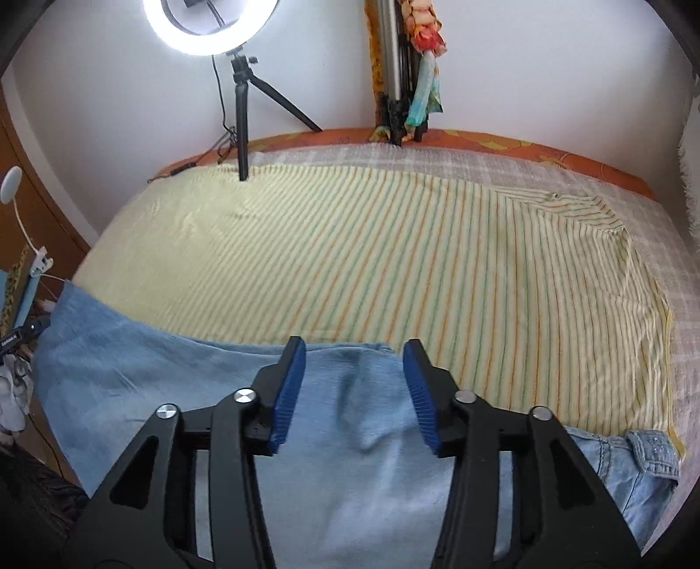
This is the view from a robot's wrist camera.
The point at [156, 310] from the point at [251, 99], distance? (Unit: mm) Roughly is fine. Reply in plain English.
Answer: Straight-line distance, the point at [156, 310] to the point at [251, 99]: 401 mm.
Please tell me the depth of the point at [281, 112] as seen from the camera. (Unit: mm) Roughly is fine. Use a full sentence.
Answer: The scene depth at the point at [281, 112] is 421 mm.
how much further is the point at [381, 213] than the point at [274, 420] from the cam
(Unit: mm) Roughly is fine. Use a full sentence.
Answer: The point at [381, 213] is more remote from the camera than the point at [274, 420] by 208 mm.
